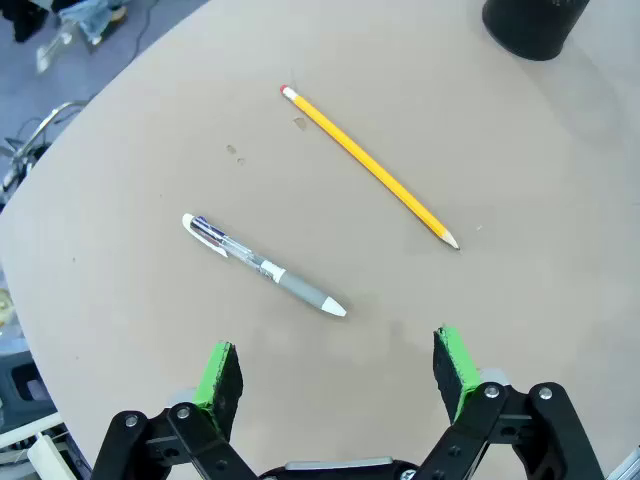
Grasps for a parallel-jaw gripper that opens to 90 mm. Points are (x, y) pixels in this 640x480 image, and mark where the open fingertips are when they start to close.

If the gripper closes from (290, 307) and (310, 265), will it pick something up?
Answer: Yes

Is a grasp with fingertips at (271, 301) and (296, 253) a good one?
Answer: Yes

